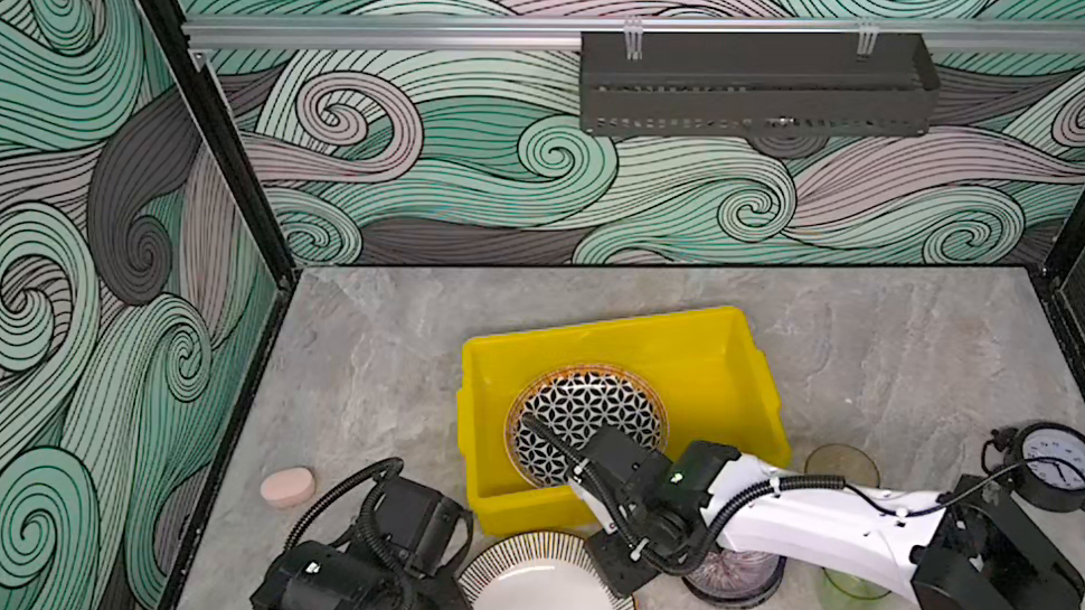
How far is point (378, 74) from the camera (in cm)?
103.3
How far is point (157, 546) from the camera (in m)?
0.96
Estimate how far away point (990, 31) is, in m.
0.97
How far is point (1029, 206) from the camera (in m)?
1.19
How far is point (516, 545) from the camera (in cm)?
90.4
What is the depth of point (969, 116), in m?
1.08
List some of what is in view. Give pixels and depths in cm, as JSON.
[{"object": "pink soap bar", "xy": [276, 490], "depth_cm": 97.9}]
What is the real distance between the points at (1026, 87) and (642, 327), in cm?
58.1
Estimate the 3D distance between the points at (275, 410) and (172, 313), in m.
0.17
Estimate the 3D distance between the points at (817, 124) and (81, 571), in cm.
91.5
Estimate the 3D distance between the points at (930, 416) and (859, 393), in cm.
9.4
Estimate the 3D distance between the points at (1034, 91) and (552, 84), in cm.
62.2
